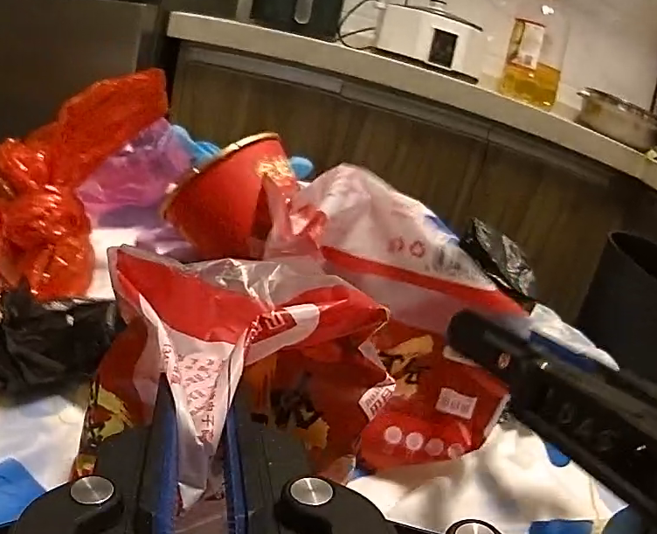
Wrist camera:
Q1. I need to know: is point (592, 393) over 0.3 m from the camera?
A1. No.

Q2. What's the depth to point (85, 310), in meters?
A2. Approx. 0.198 m.

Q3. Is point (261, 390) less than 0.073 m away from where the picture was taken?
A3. No.

